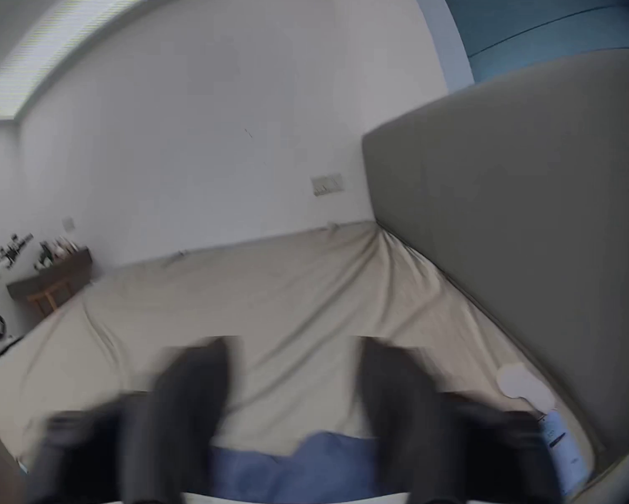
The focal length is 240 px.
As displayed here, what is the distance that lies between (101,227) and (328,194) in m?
1.769

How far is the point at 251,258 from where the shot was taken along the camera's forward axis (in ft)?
3.835

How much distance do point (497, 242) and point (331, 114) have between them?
118.2 centimetres

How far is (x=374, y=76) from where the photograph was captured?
3.774ft

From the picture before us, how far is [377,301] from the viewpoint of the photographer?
0.650 metres

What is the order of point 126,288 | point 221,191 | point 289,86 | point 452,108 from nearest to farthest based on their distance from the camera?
1. point 452,108
2. point 126,288
3. point 289,86
4. point 221,191

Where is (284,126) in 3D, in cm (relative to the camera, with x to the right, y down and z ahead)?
(-16.7, -72.9, 124.8)

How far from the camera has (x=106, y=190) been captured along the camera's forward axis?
49.75 inches

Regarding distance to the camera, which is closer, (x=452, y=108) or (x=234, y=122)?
(x=452, y=108)

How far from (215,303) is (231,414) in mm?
488

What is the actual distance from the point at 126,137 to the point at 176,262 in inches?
38.25

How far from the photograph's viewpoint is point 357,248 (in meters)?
1.052

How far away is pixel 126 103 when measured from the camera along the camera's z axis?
1063 millimetres

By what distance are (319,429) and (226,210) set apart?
1334 mm

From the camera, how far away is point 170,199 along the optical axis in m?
1.341

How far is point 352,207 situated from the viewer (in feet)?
4.738

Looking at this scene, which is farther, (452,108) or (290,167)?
(290,167)

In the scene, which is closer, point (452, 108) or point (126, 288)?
point (452, 108)

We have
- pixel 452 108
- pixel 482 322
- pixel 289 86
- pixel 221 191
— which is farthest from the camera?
pixel 221 191

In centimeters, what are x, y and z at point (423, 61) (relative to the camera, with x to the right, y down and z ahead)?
(48.3, -78.6, 72.0)

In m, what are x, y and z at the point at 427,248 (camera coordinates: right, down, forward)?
(0.381, -0.008, 0.742)

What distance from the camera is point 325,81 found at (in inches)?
45.74

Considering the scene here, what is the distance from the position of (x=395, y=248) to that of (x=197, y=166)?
1226 millimetres
